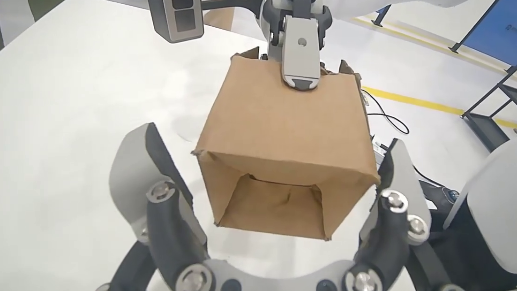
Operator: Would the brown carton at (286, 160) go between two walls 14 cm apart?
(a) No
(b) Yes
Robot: (b) Yes
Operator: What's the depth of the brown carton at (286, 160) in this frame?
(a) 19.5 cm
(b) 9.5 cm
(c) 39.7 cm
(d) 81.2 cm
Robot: (b) 9.5 cm
